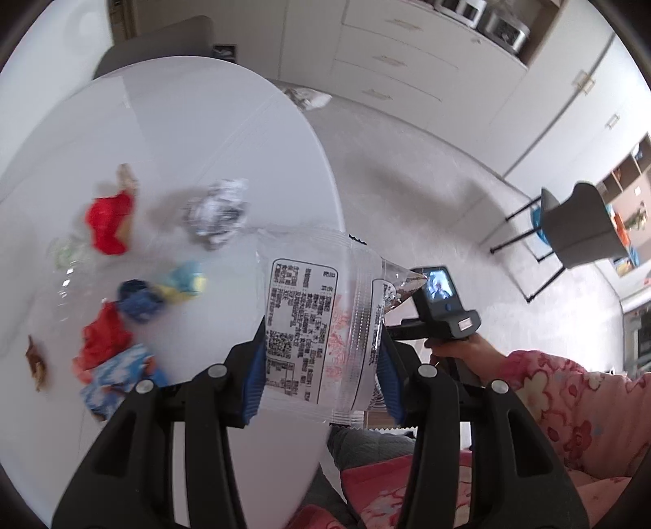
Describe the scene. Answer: A black gripper with blue pads holds a clear printed wrapper beside a white table scattered with crumpled scraps in red, blue and silver. A person in pink floral clothing holds a device with a small screen. Behind them are a pale floor, white cabinets and a grey chair with dark legs.
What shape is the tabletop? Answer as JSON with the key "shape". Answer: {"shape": "round"}
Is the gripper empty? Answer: No, it's holding a clear plastic wrapper with a printed label.
How far do you reckon the white table @ (171, 134) is from the blue scrap @ (140, 300)? Answer: Straight line: 10.6 inches.
Tell me if the crumpled silver ball @ (218, 212) is farther away than the white table @ (171, 134). Return a boolean. Answer: false
